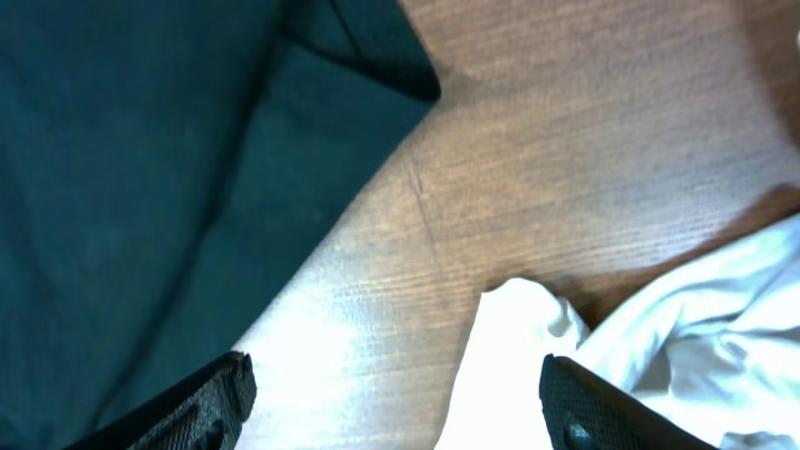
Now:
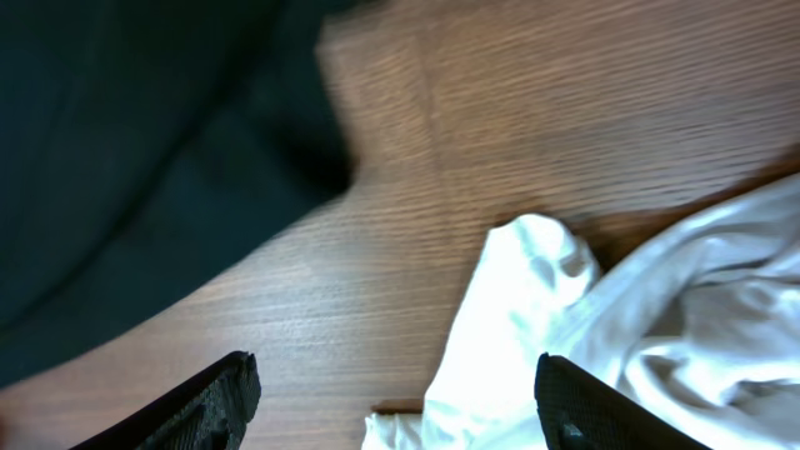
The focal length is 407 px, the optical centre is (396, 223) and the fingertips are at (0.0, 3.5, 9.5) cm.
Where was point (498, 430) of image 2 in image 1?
out of view
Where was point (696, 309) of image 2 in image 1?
[679, 362]
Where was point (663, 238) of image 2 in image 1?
[642, 295]
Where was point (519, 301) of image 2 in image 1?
[515, 360]
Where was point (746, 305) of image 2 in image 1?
[723, 358]
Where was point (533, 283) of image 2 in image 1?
[525, 341]
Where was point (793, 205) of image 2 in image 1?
[755, 263]
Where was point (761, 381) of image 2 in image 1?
[745, 434]
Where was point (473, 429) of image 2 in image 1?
out of view
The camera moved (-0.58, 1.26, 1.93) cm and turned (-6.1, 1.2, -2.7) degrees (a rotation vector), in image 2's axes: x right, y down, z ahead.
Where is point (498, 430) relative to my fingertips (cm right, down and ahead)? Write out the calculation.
In image 1: out of view, so can't triangulate
Depth by eye ~ 23.3 cm
Right of the camera ~ 5.9 cm
Down from the camera ~ 12.0 cm
Offset = (right, down, depth) - fingertips = (5.9, 12.0, 23.3) - (0.0, 3.5, 9.5) = (5.9, 8.5, 13.8) cm
Between the fingers? no
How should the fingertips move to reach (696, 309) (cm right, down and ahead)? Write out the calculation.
In image 1: (679, 362)
Lens distortion: small
Corrected for the turn = (679, 362) rotated by (6.1, -1.2, 2.7) degrees = (653, 326)
Parallax in x = 653 - 696 = -43 px
Pixels from centre = 653 - 396 = 257 px
Depth = (focal length * move right - pixels from centre * move ahead) / parallax = (407 * (-0.58) - 257 * 1.93) / (-43) = (-236.06 - 496.01) / (-43) = -732.07 / (-43) = 17.0 cm
Right of the camera ~ 12.7 cm
Down from the camera ~ 3.6 cm
Offset = (right, down, depth) - fingertips = (12.7, 3.6, 17.0) - (0.0, 3.5, 9.5) = (12.7, 0.1, 7.5) cm
Between the fingers? no
